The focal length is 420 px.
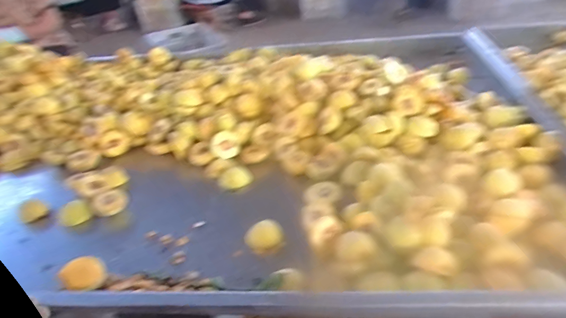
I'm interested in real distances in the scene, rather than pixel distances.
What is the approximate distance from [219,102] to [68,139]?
0.365 metres

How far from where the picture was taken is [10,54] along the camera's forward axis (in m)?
1.166

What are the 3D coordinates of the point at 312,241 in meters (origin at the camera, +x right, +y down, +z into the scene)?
(0.049, 0.135, 0.690)

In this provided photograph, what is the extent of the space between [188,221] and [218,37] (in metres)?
1.721

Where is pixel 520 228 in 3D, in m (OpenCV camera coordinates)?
(0.382, 0.112, 0.679)

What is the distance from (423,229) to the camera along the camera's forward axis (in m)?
0.654

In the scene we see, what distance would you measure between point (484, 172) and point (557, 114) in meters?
0.290

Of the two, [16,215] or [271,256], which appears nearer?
[271,256]

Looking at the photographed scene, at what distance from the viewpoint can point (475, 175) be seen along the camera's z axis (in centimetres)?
80.0

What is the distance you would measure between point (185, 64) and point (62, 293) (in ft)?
2.885

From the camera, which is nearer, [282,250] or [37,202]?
[282,250]

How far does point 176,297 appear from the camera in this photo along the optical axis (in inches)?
23.22

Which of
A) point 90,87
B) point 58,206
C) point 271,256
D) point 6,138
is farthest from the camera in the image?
point 90,87

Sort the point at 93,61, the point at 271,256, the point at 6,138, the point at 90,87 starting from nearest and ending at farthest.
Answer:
the point at 271,256 → the point at 6,138 → the point at 90,87 → the point at 93,61

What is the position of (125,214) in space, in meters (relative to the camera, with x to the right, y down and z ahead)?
(-0.305, 0.107, 0.817)

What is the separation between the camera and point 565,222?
677mm

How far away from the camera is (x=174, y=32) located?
7.605 ft

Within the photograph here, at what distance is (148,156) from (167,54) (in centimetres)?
54.2

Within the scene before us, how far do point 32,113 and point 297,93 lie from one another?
672mm

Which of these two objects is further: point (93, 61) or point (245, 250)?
point (93, 61)

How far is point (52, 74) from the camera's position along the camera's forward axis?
3.946 ft

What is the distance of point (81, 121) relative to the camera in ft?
3.385

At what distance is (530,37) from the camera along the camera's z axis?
144.3 cm
